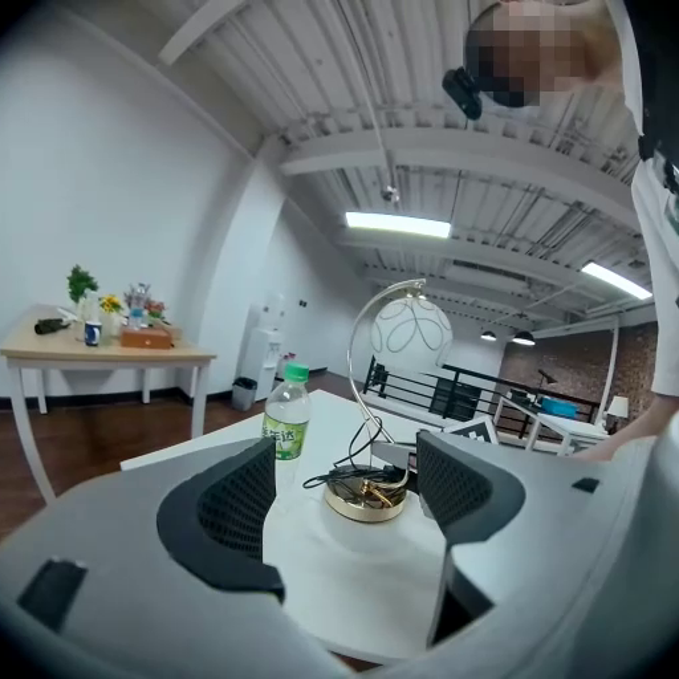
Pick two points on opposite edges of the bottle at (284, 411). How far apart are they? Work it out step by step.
Physical span ≈ 5.7 cm
Opposite edges: (264, 411), (309, 411)
Span in pixels = 309 - 264 = 45 px
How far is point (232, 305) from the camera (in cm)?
190.2
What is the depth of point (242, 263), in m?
1.87
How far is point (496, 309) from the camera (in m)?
4.89
